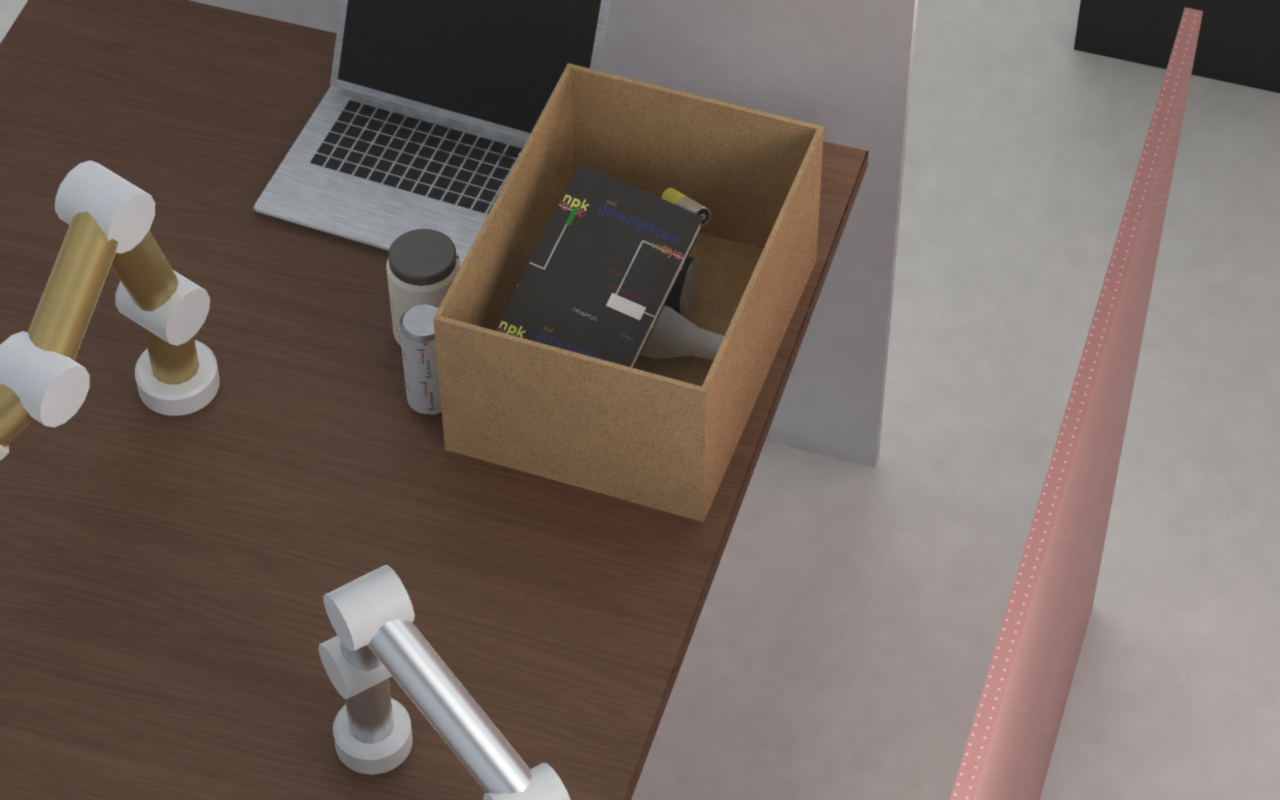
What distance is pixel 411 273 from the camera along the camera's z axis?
3339 millimetres

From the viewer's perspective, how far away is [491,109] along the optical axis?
3.636 metres

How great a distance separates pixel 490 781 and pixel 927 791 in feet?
4.097

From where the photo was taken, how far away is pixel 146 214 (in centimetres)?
312.8

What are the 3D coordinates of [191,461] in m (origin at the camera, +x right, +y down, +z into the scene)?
(-0.491, 0.067, 3.346)

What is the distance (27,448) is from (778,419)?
1306 mm

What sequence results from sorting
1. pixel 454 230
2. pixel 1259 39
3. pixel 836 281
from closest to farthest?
1. pixel 454 230
2. pixel 836 281
3. pixel 1259 39

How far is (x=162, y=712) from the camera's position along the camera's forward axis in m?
3.139

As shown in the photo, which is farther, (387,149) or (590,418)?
(387,149)

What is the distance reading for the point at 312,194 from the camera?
358.1cm

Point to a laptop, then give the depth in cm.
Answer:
[427, 115], 366.2 cm

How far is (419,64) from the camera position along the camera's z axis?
3646mm

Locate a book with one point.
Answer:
(602,269)

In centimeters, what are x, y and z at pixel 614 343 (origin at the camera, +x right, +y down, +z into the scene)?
(-2.7, -6.1, 328.1)

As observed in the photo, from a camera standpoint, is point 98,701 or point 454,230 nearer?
point 98,701

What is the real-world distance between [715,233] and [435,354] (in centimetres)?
41.6

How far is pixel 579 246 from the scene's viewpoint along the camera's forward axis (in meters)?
3.317

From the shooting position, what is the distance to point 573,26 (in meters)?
3.563

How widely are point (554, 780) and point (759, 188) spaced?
0.854m
